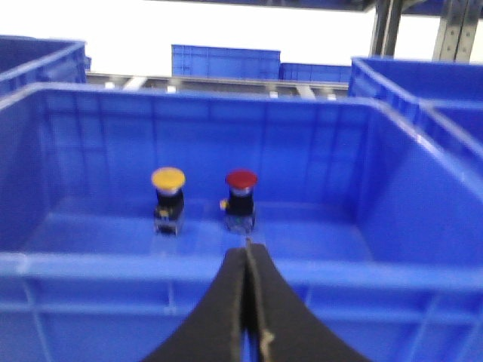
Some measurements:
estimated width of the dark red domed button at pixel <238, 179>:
3.6cm
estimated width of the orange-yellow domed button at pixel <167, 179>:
3.6cm
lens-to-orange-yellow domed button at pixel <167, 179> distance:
41.2cm
